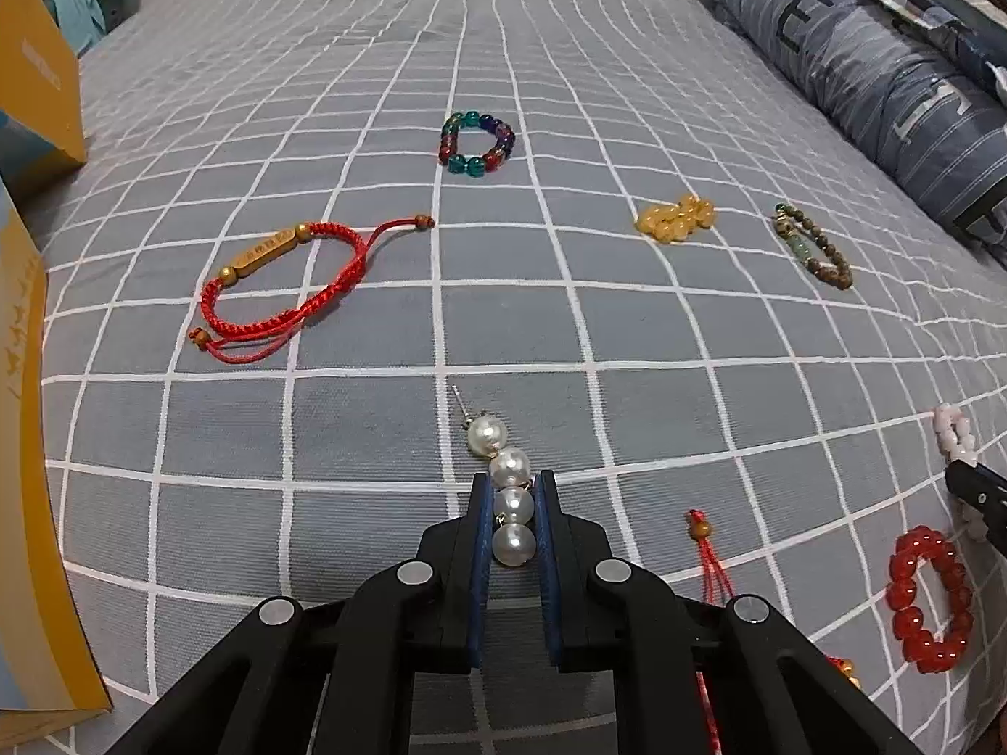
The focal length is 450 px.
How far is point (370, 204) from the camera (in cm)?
18.7
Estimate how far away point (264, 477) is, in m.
0.117
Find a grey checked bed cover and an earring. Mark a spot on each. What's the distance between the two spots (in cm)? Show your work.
Grey checked bed cover: pixel (697, 373), depth ≈ 15.8 cm
Earring: pixel (512, 543), depth ≈ 11.4 cm
Offset across the image ≈ 8.4 cm
Depth offset = 15.8 - 11.4 = 4.4 cm
Distance = √(offset across the image² + depth offset²) = √(8.4² + 4.4²) = 9.5 cm
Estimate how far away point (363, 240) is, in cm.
17.1
